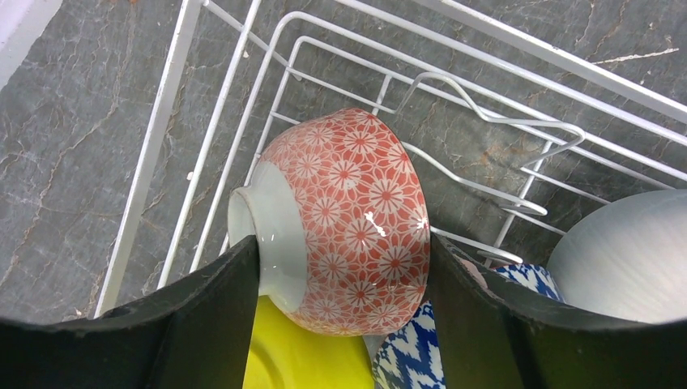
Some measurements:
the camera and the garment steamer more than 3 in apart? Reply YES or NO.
can't see any garment steamer
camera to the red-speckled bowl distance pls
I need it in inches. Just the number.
5.1
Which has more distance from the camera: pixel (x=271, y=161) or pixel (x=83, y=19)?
pixel (x=83, y=19)
